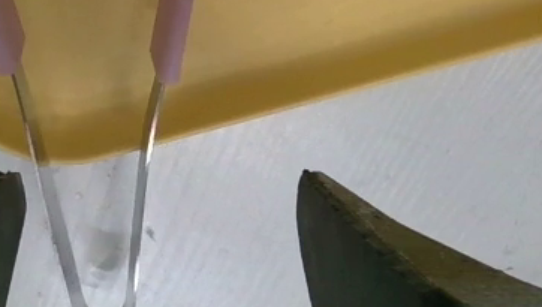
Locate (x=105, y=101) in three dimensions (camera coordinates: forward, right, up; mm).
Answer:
(190, -50, 16)

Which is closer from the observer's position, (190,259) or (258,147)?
(258,147)

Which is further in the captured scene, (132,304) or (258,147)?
(132,304)

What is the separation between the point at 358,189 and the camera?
0.760ft

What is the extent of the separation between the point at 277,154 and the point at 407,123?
0.140ft

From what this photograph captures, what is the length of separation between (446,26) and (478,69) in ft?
0.075

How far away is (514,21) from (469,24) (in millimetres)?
13

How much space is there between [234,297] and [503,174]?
105mm

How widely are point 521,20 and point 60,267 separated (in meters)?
0.170

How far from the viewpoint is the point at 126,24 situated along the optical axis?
17.8 cm

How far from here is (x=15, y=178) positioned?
0.461 feet

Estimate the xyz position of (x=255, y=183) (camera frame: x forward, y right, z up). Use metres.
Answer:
(0.222, -0.006, -0.010)

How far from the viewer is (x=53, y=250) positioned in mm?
225

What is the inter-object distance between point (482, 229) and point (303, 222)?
5.04 inches

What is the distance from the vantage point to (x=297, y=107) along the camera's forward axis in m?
0.193

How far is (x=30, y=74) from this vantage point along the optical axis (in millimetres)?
181

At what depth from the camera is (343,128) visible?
0.707ft

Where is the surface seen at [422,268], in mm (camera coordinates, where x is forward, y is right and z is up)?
(95, 20, -16)

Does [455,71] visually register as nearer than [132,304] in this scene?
Yes

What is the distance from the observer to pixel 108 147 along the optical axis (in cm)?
19.3

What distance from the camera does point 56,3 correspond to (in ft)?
0.561
